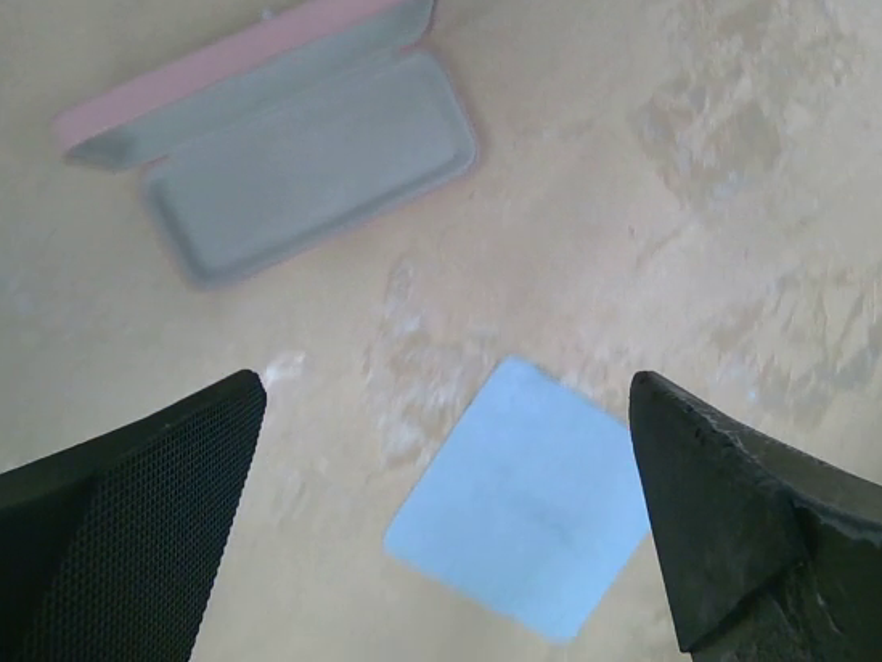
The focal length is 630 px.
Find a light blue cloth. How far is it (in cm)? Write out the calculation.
Pixel: (524, 516)
Edges: (473, 596), (597, 410)
Size in pixels = √((597 - 473)² + (596 - 410)²) = 224 px
True size ≈ 13.2 cm
Distance from the camera = focal length × true size / size in pixels = 630 × 13.2 / 224 = 37.1 cm
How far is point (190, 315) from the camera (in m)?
0.325
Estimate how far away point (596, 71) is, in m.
0.344
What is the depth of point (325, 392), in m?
0.340
